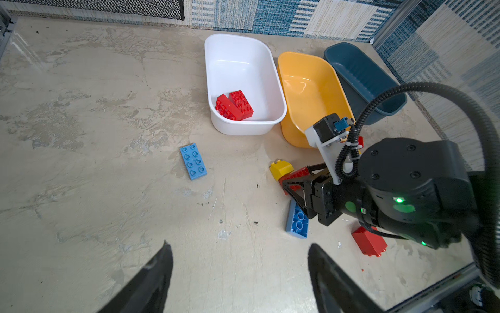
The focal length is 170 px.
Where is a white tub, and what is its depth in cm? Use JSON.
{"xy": [238, 58], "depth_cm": 47.2}
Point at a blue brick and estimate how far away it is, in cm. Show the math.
Position in the image: (197, 170)
Edge pixels: (187, 145), (199, 177)
Apparent size = sqrt((199 - 187)^2 + (177 - 145)^2) = 34 px
Actual size: about 6.4 cm
Depth = focal length * actual size / apparent size = 170 * 6.4 / 34 = 32.0 cm
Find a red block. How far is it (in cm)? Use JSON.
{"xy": [372, 245], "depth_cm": 31.5}
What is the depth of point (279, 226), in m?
0.324
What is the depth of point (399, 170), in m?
0.155
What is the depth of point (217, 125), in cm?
35.5
